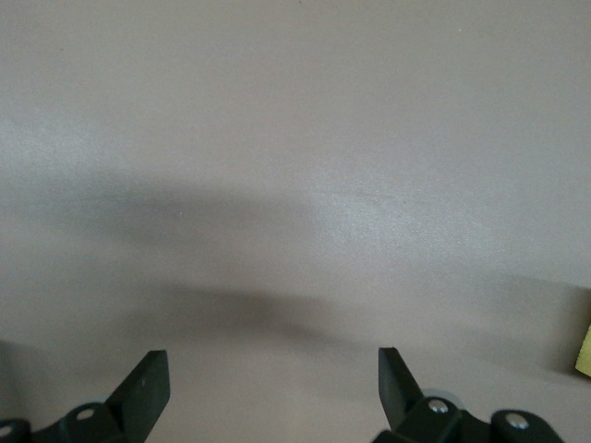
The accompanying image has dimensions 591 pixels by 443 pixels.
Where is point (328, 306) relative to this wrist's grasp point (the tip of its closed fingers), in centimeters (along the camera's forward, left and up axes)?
(7.2, -3.1, 0.4)

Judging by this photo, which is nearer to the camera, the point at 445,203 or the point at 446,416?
the point at 446,416

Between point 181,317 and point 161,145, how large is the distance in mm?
112

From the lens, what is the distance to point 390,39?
0.767 feet

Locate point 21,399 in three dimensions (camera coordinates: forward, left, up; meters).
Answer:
(0.230, 0.179, -0.114)

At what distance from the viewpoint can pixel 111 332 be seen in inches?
9.10

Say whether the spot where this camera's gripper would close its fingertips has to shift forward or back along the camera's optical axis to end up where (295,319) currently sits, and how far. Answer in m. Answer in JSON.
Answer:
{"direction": "forward", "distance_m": 0.071}

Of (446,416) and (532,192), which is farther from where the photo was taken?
(532,192)

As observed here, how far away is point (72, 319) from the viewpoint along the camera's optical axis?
0.230 metres

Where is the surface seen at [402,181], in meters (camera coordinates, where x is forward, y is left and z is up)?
(0.237, -0.069, 0.028)

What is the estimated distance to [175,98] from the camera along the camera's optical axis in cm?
23.0

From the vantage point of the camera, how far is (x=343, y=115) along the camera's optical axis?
234mm

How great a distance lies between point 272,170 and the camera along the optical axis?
0.764 feet

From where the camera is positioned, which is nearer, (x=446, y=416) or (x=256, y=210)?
(x=446, y=416)

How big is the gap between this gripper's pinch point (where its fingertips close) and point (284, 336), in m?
0.073

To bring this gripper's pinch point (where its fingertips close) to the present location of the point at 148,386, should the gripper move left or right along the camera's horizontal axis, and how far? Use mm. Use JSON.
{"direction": "left", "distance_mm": 43}

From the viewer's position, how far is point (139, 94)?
9.00 inches

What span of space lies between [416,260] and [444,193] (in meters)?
0.049

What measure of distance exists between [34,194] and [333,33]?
220 mm

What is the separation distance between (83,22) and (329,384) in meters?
0.284

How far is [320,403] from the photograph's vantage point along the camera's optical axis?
23.7 cm

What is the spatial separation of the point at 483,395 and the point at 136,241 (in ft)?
0.834

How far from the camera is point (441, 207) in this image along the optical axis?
23.8 cm

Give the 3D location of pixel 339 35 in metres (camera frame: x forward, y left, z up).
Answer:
(0.233, -0.027, 0.123)

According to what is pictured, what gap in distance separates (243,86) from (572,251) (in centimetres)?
24.9
